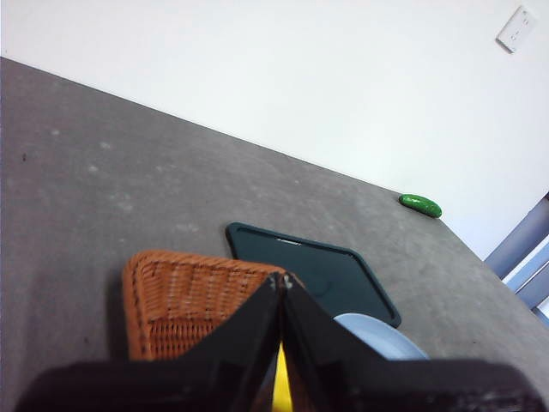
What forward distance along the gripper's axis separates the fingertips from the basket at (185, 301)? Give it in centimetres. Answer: 20.9 cm
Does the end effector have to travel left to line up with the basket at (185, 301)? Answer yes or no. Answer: yes
